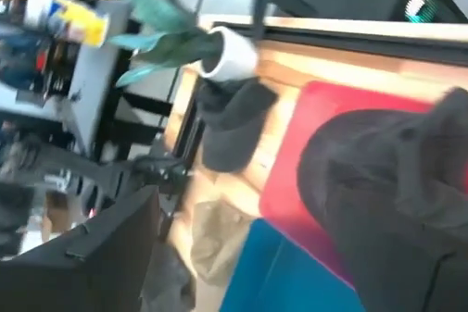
the hat @ [234, 103] separation from fingertips ... 40 cm
